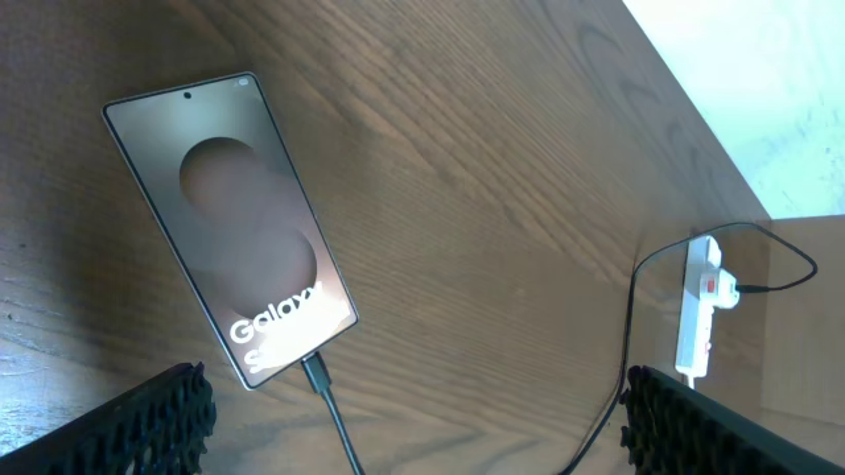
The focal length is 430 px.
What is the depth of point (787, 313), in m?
0.89
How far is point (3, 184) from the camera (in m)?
0.18
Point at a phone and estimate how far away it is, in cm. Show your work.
Position in the image: (194, 132)
Edges: (175, 88), (311, 351)
Span in pixels = sqrt((311 - 175)**2 + (351 - 88)**2) = 296 px
Real span ~ 15.9 cm
Depth = focal length * real span / span in pixels = 430 * 15.9 / 296 = 23.1 cm
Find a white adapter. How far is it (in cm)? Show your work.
Position in the image: (710, 292)
Edges: (702, 376), (716, 242)
Span in pixels = sqrt((716 - 702)**2 + (376 - 242)**2) = 135 px
Real span ~ 19.8 cm
Depth = focal length * real span / span in pixels = 430 * 19.8 / 135 = 63.1 cm
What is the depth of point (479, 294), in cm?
36.2
